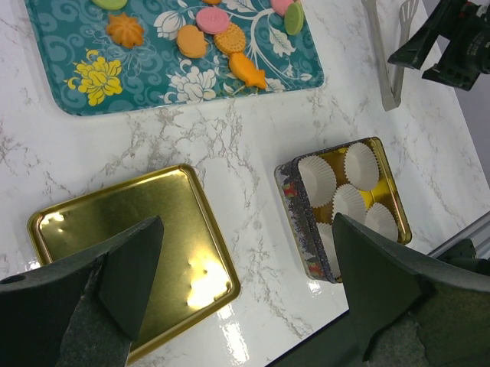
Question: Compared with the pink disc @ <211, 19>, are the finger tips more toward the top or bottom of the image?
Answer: bottom

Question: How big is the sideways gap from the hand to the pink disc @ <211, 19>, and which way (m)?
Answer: left: 0.048m

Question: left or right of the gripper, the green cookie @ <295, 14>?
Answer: right

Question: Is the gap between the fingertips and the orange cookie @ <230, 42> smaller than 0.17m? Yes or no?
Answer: no

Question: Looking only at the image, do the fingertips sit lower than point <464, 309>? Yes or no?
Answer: no

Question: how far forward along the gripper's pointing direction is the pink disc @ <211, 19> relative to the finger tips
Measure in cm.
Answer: roughly 34.6cm

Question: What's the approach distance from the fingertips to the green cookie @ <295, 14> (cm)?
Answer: roughly 40.3cm

